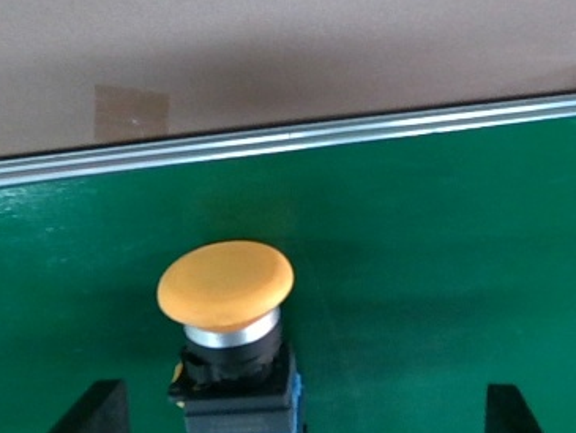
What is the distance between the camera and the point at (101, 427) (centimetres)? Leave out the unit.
14.3
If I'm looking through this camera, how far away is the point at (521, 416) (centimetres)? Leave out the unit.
12.8
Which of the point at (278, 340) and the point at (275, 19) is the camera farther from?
point at (275, 19)
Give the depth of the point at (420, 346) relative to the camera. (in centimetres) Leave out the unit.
21.0
